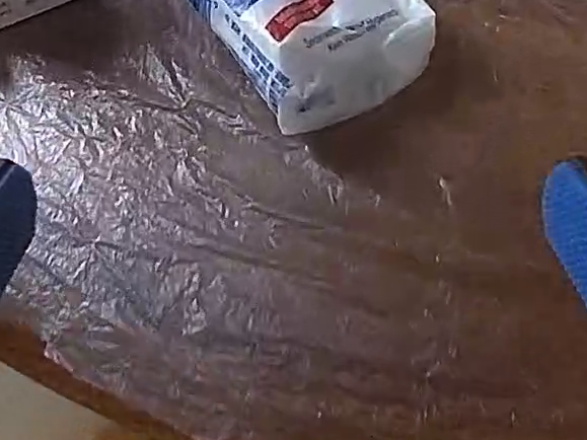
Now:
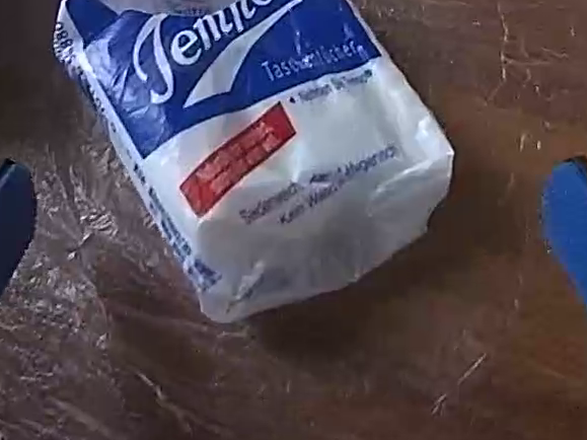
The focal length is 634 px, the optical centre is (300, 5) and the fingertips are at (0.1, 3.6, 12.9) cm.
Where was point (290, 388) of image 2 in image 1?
[338, 192]
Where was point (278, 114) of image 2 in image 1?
out of view
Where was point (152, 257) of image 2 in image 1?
[235, 111]
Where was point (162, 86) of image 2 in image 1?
out of view
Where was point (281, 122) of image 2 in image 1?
out of view
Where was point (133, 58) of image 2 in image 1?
out of view
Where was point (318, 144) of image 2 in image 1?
[348, 7]
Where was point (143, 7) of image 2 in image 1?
out of view
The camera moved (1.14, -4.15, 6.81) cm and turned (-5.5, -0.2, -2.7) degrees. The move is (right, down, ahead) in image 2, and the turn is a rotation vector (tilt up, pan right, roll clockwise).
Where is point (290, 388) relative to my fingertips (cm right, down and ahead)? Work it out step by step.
In image 1: (338, 192)
Lens distortion: too large to triangulate
Estimated depth ≈ 11.1 cm
Right of the camera ≈ -0.2 cm
Down from the camera ≈ 7.7 cm
Offset = (right, down, depth) - fingertips = (-0.2, 7.7, 11.1) - (0.1, 3.6, 12.9) = (-0.3, 4.1, -1.8) cm
Between the fingers? no
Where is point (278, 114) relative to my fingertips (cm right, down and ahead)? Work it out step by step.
In image 1: out of view, so can't triangulate
Estimated depth ≈ 11.6 cm
Right of the camera = (x - centre x) * depth / focal length = (278 - 300) * 11.6 / 634 = -0.4 cm
Down from the camera = (y - centre y) * depth / focal length = (114 - 5) * 11.6 / 634 = 2.0 cm
Offset = (right, down, depth) - fingertips = (-0.4, 2.0, 11.6) - (0.1, 3.6, 12.9) = (-0.5, -1.6, -1.3) cm
Between the fingers? no
